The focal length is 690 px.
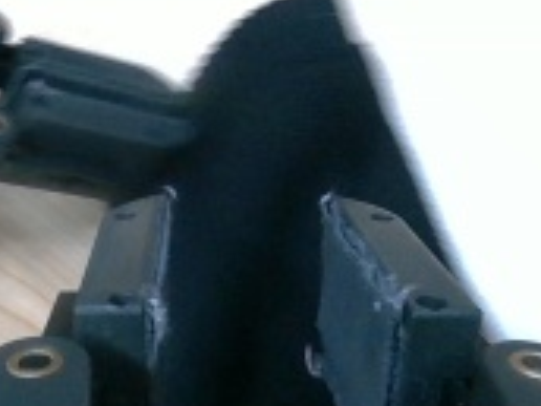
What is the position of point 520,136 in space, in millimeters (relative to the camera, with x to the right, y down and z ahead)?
(56, -15, 165)

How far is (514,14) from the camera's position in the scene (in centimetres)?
18.1

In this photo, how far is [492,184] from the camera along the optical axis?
160mm

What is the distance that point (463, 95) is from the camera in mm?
172

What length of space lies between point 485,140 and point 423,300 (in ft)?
0.331

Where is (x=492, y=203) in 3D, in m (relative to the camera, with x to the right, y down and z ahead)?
(0.048, 0.000, 0.158)

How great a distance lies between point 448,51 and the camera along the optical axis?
0.587ft

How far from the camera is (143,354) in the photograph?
7.2 centimetres

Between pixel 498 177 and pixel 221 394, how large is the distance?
0.080 meters

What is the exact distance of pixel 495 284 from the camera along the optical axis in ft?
0.488

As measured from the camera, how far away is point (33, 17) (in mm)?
212

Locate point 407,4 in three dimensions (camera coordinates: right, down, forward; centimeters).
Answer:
(3.5, -5.2, 18.8)

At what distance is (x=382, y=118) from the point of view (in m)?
0.166

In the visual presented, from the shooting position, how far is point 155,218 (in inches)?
3.68
